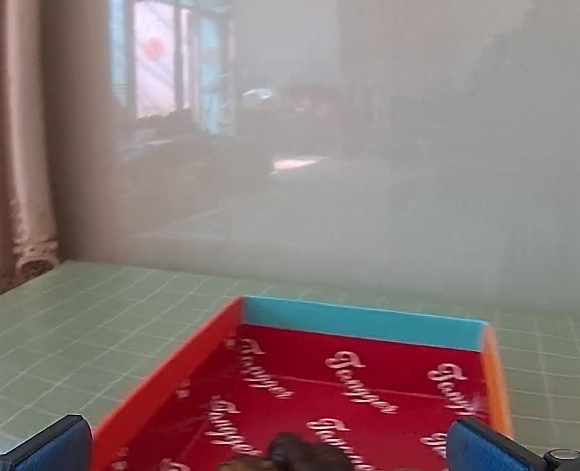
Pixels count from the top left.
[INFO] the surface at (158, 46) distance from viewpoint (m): 0.616
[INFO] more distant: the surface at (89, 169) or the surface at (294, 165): surface at (89, 169)
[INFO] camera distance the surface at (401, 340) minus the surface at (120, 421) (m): 0.121
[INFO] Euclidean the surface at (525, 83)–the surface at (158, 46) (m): 0.415
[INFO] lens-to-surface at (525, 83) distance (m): 0.492
